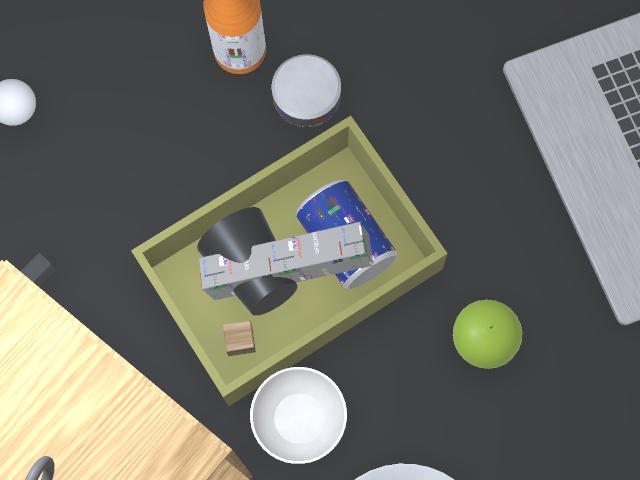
Query: Set the gripper width for the block at (239, 338): how wide is it? Tell me briefly.
Result: Probably around 0.03 m.
Query: Set the gripper width for the bowl at (298, 415): how wide is it? Tell me briefly.
Result: Probably around 0.11 m.
Query: please estimate depth for the box at (290, 259)
Tell me briefly.
Result: The box at (290, 259) sits about 1.39 m away.
